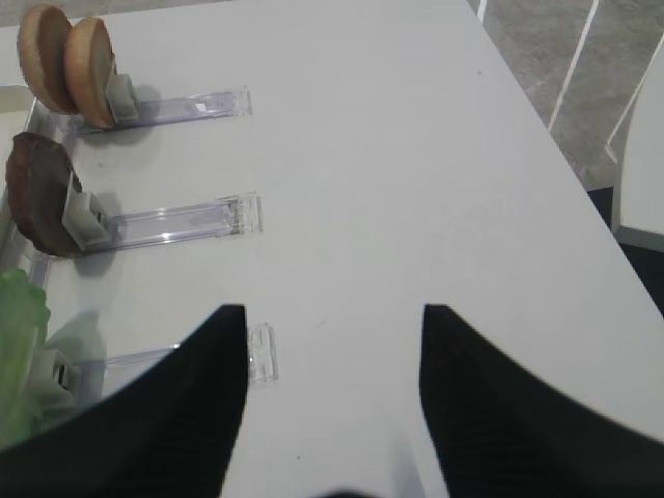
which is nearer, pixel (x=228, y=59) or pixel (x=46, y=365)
pixel (x=46, y=365)

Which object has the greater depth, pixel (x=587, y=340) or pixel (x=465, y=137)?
pixel (x=465, y=137)

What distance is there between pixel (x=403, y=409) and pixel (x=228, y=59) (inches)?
16.3

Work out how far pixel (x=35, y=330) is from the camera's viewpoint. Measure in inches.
12.3

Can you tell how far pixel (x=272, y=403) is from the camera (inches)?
12.7

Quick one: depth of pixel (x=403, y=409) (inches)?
12.6

